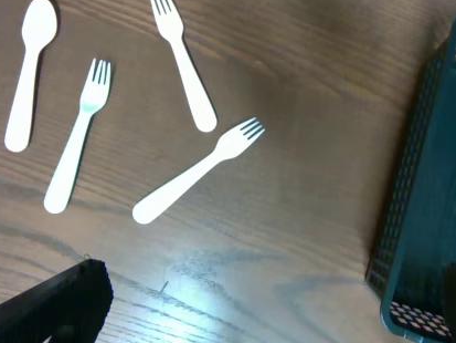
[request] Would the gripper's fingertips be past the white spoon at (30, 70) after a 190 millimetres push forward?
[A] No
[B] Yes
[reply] A
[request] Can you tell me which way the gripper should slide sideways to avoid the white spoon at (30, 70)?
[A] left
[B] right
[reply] B
